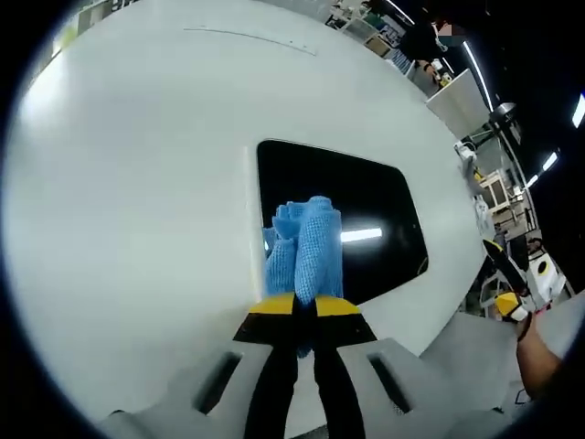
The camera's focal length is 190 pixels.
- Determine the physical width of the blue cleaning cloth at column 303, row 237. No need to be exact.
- 5 cm
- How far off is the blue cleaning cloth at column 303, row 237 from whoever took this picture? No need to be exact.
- 13 cm
